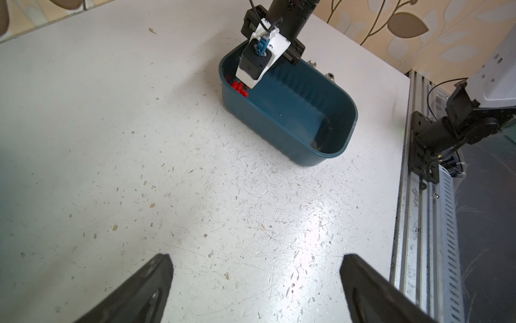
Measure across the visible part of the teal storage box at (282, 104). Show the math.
True size ~ 16.7 cm
Edge pixels: (260, 135), (311, 67)
Size in pixels = sqrt((311 - 260)**2 + (135 - 67)**2) = 85 px
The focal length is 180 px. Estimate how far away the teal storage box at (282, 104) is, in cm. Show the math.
Distance = focal length * true size / size in pixels = 180 * 16.7 / 85 = 35.4 cm
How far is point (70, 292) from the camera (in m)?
0.188
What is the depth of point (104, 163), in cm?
24.6
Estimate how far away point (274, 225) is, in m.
0.272
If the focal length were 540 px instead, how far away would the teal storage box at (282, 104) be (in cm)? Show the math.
Distance = focal length * true size / size in pixels = 540 * 16.7 / 85 = 106.1 cm
